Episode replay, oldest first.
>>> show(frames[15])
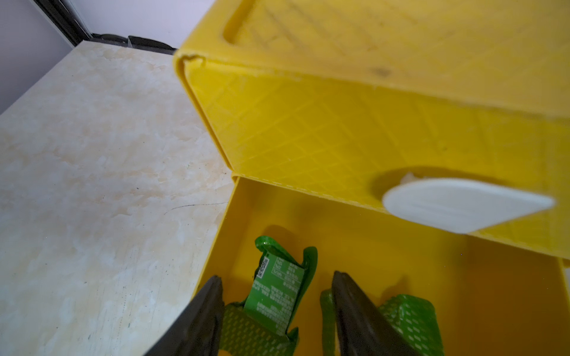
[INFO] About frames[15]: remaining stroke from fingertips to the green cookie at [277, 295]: 1.0 in
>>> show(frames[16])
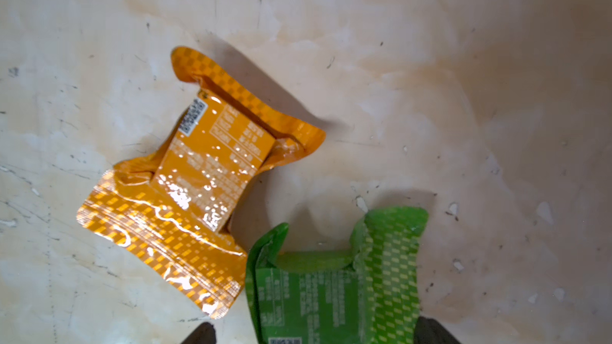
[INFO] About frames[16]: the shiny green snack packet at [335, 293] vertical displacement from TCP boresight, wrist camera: up: 0.4 in
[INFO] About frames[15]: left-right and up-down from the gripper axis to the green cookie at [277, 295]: left: 0.0 in, down: 1.9 in
